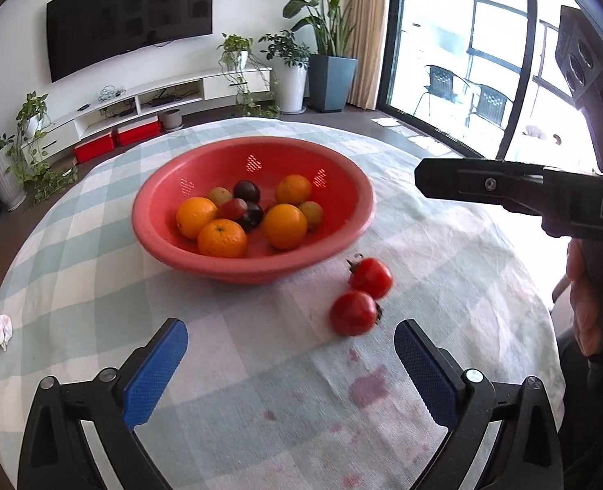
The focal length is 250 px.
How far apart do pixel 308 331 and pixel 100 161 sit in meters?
1.975

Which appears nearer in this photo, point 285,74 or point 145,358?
point 145,358

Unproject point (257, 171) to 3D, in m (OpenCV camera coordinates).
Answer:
(-0.051, -0.086, 0.284)

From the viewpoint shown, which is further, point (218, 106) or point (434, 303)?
point (218, 106)

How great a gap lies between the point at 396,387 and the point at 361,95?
286.8 cm

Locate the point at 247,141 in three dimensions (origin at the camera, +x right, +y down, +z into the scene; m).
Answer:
(-0.062, -0.121, 0.271)

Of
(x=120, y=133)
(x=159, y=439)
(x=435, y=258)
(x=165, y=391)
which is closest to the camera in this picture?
(x=159, y=439)

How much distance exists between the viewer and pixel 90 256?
20.3cm

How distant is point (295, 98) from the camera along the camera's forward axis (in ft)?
6.316

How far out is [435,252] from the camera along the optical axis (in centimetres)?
24.1

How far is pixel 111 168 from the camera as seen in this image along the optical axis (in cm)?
33.6

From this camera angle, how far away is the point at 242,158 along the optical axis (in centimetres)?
27.4

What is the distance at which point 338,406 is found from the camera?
0.460 feet

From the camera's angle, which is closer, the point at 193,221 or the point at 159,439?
the point at 159,439

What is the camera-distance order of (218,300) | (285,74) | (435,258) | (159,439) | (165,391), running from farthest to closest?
(285,74) → (435,258) → (218,300) → (165,391) → (159,439)

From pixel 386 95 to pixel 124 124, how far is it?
265.9 cm

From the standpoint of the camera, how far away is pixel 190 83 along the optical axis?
1559mm

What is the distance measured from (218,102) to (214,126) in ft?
6.169

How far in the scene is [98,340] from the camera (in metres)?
0.146

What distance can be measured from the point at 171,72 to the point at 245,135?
189.3 centimetres

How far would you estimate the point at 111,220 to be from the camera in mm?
246

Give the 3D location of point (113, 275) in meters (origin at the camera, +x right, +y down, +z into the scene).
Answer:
(-0.181, 0.029, 0.193)

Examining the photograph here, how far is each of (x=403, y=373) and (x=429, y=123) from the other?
273.3 centimetres
